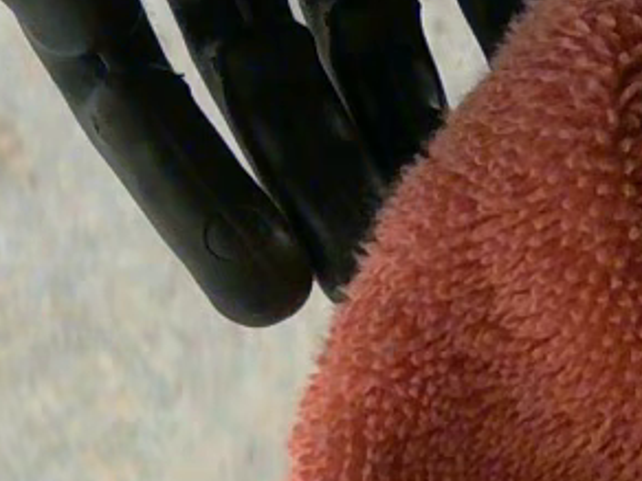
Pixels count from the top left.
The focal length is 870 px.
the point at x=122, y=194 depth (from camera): 700 mm
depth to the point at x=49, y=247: 693 mm
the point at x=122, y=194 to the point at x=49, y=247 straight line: 66 mm
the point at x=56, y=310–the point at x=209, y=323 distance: 115 mm
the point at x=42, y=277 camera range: 694 mm
